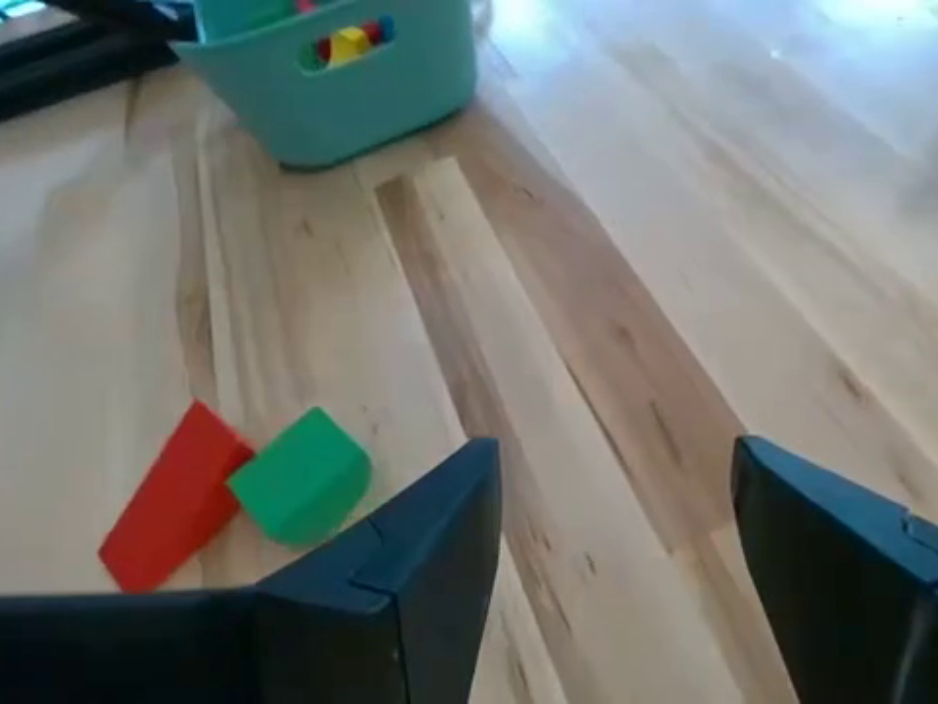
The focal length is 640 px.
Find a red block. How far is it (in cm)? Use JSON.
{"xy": [182, 509], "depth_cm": 21.3}
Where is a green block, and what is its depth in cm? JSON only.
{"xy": [299, 487], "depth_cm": 20.5}
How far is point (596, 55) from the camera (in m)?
0.368
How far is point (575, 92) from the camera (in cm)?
34.8
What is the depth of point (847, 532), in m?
0.071
